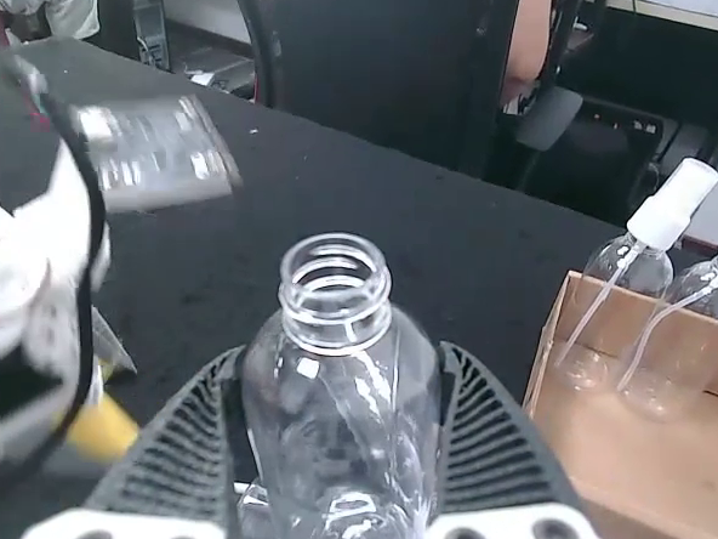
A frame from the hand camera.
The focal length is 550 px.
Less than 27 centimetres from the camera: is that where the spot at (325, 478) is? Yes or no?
Yes
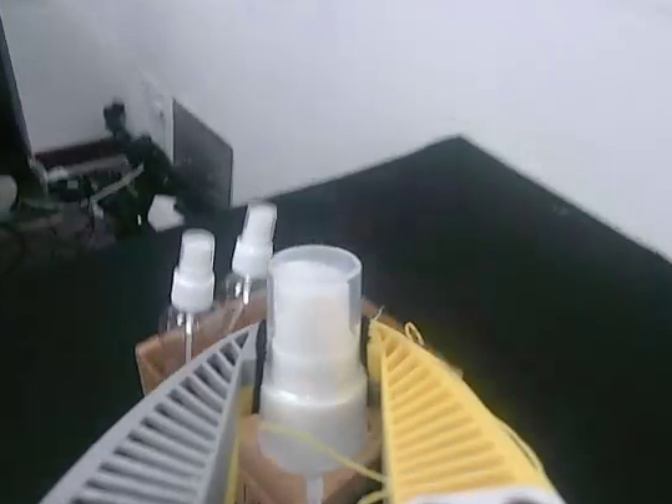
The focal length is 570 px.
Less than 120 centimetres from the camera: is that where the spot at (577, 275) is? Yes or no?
Yes
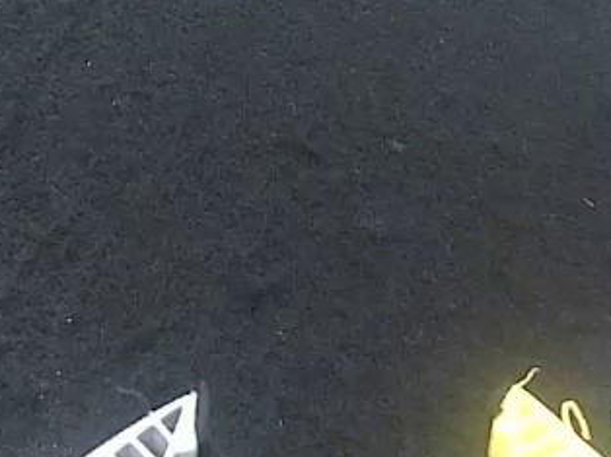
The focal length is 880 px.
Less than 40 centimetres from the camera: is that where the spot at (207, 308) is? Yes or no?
Yes
